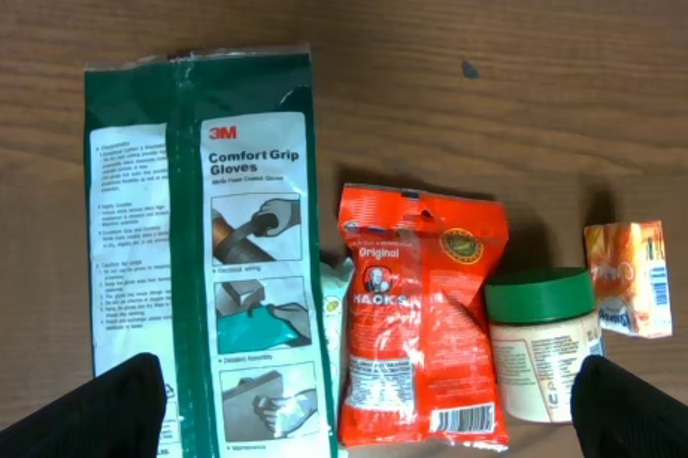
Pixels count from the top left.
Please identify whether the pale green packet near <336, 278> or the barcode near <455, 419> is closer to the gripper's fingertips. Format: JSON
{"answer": "pale green packet"}

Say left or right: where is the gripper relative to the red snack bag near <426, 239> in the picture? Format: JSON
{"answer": "left"}

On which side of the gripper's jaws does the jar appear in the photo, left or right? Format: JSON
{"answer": "right"}

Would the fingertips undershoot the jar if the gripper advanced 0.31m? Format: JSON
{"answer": false}

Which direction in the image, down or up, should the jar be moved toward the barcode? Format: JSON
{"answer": "down"}

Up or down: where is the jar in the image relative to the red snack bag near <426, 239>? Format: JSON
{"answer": "down"}

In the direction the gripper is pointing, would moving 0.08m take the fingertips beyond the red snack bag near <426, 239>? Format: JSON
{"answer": false}

